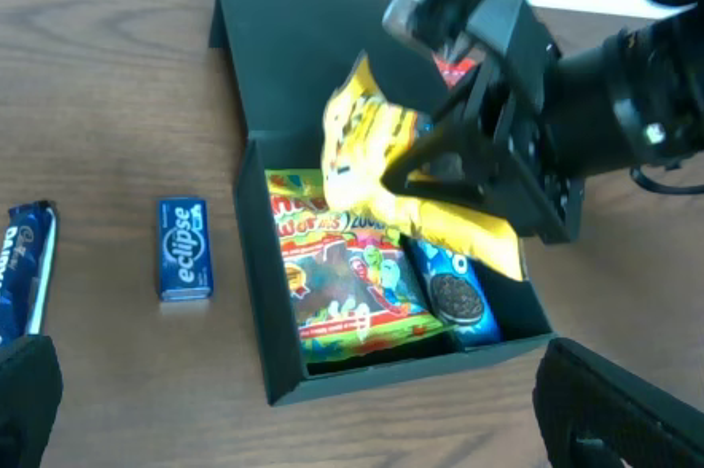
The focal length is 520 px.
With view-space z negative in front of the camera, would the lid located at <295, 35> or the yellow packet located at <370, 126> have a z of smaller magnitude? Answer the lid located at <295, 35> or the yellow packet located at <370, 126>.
the yellow packet
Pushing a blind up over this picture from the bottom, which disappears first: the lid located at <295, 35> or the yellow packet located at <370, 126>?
the yellow packet
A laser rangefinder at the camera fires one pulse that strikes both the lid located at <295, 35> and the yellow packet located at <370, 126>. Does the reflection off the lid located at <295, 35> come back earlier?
no
